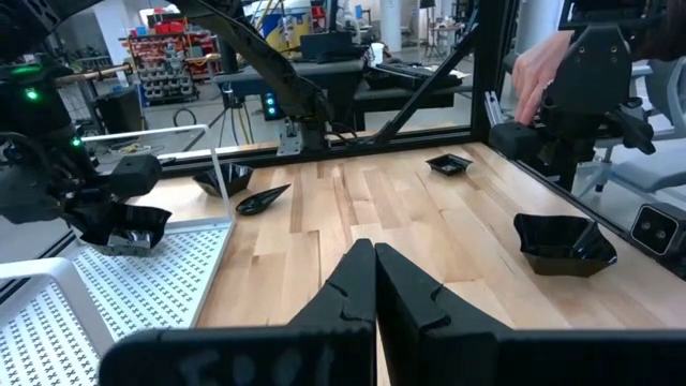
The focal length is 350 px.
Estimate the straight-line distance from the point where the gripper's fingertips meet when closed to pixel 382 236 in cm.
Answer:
34.8

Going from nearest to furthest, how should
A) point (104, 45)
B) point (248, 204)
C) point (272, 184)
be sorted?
point (248, 204)
point (272, 184)
point (104, 45)

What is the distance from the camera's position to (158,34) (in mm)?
3610

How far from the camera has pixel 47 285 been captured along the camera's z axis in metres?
0.40

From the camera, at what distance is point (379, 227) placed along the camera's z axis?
0.47m

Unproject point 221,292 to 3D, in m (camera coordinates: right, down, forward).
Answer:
(-0.140, 0.108, 0.388)

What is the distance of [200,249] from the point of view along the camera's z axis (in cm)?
45.0

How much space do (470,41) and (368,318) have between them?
0.73 m

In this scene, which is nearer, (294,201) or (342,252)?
(342,252)

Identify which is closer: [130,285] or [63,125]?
[63,125]

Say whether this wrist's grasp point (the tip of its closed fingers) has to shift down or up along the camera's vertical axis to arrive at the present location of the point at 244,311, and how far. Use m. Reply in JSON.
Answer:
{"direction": "down", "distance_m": 0.101}

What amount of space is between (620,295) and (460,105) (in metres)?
0.57

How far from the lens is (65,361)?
30.5cm

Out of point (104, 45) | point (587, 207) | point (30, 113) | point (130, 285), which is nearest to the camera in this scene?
point (30, 113)

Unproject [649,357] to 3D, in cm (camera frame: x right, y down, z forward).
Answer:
(3.2, 1.7, 3.6)

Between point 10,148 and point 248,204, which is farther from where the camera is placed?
point 248,204

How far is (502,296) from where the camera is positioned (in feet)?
1.12

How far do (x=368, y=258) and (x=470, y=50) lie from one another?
709 mm

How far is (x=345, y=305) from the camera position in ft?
0.22

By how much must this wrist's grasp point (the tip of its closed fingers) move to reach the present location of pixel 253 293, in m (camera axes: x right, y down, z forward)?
(-0.112, 0.088, 0.272)

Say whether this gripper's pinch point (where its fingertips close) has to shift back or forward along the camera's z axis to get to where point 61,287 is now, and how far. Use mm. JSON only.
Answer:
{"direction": "forward", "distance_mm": 83}

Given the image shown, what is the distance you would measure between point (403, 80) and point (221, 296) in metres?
0.70

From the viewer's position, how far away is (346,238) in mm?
456

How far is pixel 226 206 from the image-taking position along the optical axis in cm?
50.6

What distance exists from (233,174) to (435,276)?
0.39m

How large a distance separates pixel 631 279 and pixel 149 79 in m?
4.40

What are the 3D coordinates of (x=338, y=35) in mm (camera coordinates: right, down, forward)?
(-22, -446, 964)
